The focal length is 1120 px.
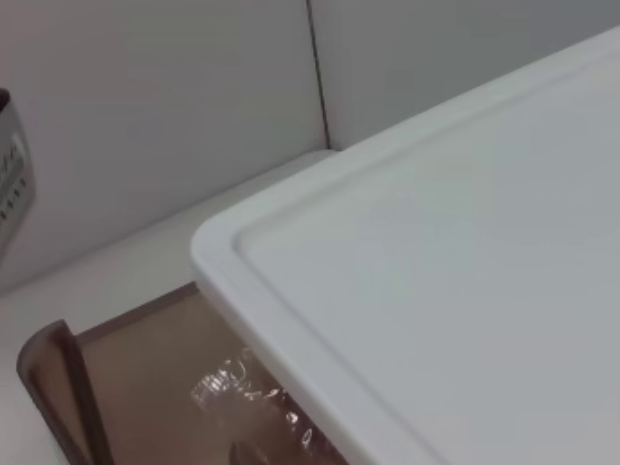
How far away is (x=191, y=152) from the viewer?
33.68 inches

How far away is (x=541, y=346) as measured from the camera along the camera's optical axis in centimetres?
33.7

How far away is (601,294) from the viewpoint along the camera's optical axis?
1.146ft

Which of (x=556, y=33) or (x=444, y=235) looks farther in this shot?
(x=556, y=33)

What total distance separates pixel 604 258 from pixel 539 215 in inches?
1.09

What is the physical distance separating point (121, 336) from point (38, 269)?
438 mm

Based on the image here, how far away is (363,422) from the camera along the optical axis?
0.317 metres

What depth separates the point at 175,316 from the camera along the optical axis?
41.5 centimetres

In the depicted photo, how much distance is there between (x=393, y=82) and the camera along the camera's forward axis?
0.854 m

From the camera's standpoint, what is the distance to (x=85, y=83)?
30.23 inches

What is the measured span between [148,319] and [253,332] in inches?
2.71

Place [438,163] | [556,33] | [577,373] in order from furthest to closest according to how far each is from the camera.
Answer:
1. [556,33]
2. [438,163]
3. [577,373]

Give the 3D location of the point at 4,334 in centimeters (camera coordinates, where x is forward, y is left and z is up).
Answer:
(70.9, 19.4, -6.5)

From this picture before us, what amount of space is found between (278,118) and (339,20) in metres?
0.098

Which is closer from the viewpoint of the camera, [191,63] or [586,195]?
[586,195]

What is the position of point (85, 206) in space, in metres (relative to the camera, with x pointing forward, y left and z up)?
(0.824, 0.167, 0.019)

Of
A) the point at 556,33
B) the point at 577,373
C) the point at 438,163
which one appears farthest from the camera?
the point at 556,33

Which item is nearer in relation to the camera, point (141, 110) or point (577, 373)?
point (577, 373)

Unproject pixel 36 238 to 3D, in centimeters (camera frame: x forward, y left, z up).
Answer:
(81.4, 20.1, -0.5)

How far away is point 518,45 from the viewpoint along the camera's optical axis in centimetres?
77.0

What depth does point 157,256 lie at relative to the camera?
2.526 ft

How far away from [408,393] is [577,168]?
0.375ft

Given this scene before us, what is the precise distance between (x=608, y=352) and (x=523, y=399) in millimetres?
30
